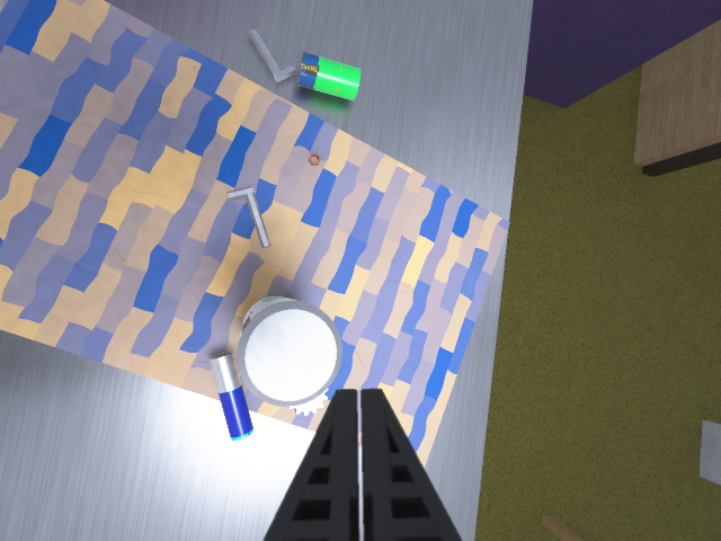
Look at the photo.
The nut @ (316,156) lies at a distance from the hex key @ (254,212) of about 0.07 m.
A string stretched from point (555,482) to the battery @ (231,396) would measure 1.58 m.
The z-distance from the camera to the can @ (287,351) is 0.19 m.
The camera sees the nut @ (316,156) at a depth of 0.33 m.
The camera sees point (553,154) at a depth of 1.50 m.
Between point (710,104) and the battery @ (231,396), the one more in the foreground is the battery @ (231,396).
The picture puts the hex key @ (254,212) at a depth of 0.31 m.
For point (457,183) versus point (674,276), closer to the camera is point (457,183).
